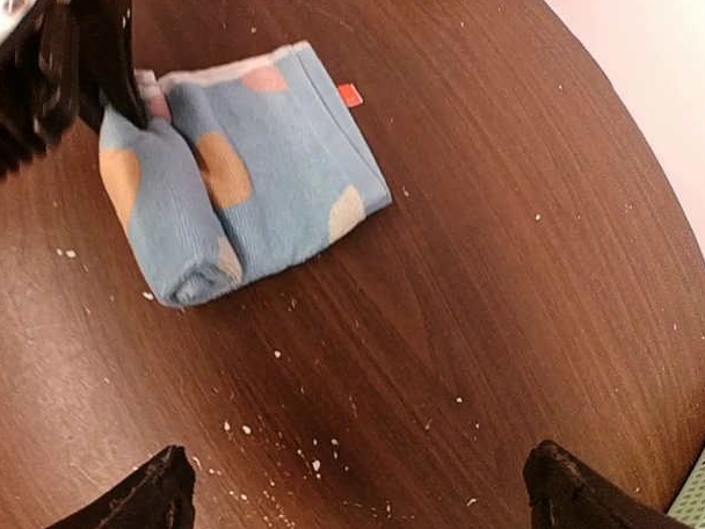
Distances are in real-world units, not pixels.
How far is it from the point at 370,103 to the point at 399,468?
0.750 feet

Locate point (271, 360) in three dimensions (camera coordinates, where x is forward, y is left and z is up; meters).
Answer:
(0.192, 0.041, -0.048)

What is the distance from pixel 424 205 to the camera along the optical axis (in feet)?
0.80

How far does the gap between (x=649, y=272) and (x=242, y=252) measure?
14.66 inches

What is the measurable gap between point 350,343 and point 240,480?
93 mm

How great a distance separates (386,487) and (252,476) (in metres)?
0.07

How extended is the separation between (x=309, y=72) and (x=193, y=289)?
152 millimetres

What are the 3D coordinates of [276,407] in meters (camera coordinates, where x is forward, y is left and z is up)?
(0.186, 0.038, -0.072)

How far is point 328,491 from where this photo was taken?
7.15 inches

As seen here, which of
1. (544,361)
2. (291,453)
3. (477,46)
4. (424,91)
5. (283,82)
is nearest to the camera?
(291,453)

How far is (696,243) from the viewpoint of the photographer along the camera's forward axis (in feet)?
1.23

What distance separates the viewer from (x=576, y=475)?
69mm

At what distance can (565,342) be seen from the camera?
25.4cm

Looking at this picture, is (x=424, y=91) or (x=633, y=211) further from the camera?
(x=633, y=211)

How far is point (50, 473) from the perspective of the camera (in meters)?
0.14

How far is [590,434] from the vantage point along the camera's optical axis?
243 millimetres

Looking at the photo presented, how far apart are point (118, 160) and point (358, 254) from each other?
136 millimetres

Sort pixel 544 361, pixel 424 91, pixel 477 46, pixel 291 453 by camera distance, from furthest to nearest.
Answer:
pixel 477 46
pixel 424 91
pixel 544 361
pixel 291 453

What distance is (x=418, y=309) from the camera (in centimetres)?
22.4

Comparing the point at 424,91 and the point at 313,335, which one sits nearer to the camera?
the point at 313,335

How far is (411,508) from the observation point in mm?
191

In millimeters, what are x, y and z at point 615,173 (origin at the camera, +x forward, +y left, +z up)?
(333, -268, 93)

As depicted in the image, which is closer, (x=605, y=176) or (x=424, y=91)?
(x=424, y=91)
